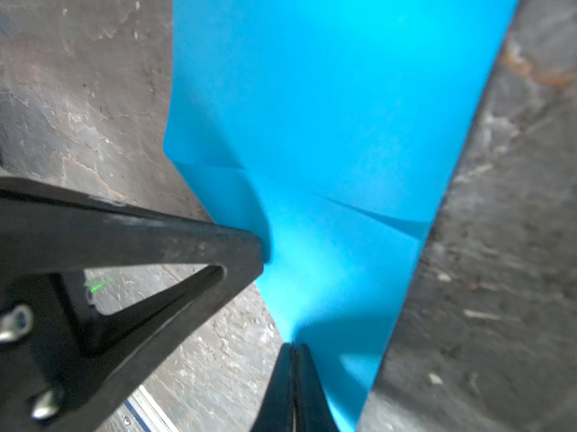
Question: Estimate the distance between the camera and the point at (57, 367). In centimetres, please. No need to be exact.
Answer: ~6 cm

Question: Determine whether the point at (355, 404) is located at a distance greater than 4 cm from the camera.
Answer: Yes

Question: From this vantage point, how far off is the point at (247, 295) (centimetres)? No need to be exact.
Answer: ~11 cm

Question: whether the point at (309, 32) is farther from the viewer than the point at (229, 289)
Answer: No

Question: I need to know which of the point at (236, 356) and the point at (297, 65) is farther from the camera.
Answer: The point at (236, 356)

